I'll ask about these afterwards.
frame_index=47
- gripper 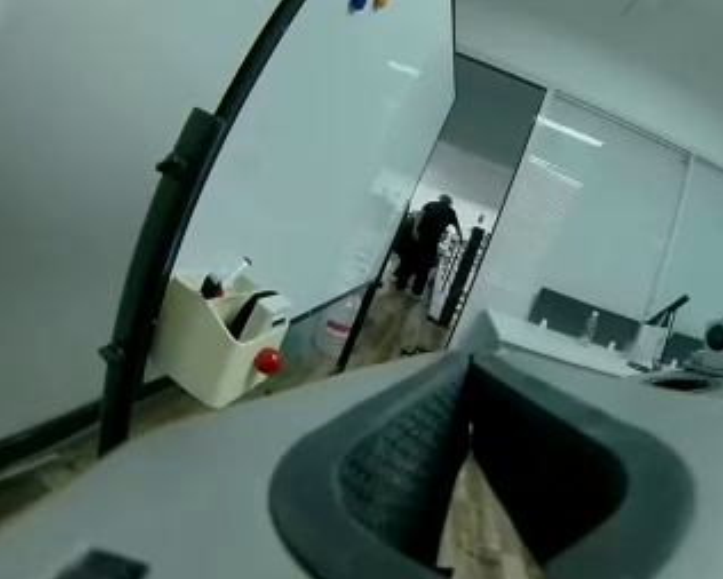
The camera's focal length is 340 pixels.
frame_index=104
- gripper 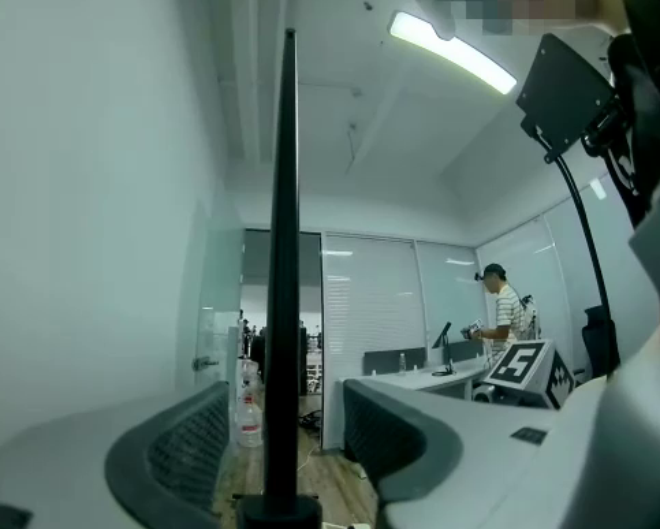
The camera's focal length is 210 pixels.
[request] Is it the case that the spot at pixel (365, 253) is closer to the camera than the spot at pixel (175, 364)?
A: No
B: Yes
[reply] A
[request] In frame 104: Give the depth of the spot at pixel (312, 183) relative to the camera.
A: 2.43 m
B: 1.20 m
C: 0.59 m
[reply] A
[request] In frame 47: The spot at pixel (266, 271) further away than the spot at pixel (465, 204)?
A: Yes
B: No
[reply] B
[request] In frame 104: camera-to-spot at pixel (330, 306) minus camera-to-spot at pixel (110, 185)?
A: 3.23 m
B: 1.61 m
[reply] B
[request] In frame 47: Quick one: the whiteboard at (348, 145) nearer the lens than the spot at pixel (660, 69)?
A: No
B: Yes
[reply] B
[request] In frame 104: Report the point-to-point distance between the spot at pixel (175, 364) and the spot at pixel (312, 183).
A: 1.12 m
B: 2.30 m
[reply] B
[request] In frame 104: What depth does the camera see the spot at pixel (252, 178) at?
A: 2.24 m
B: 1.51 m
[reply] A
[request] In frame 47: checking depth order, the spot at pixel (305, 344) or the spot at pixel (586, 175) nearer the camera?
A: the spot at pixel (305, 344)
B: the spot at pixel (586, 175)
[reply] B
